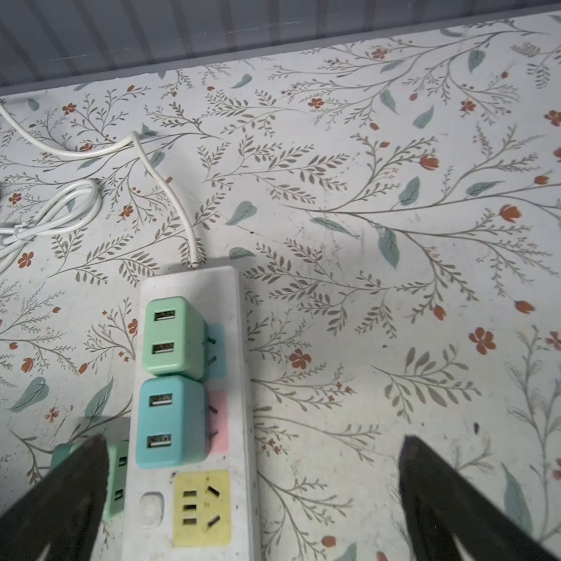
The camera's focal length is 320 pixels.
Q: Suppose the image is mirrored so that its left and right trade places. Is the teal plug seen at x=169, y=422 then on the left or right side?
A: Right
Q: If this photo were printed on thin paper and viewed from the back against a light, which side would the green plug seen at x=169, y=338 be on, right or left?
A: Right
